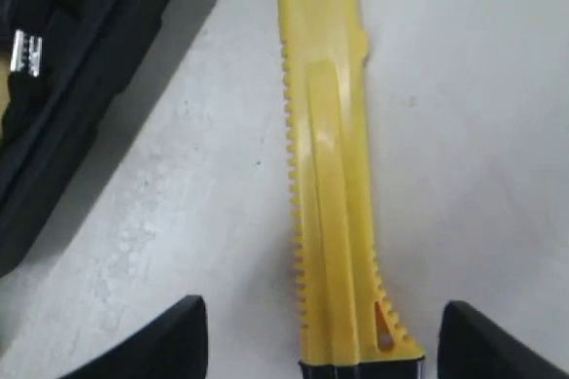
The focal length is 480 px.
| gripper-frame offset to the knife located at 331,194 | 0.2 in to the right, 1.2 in up and 1.2 in forward. |
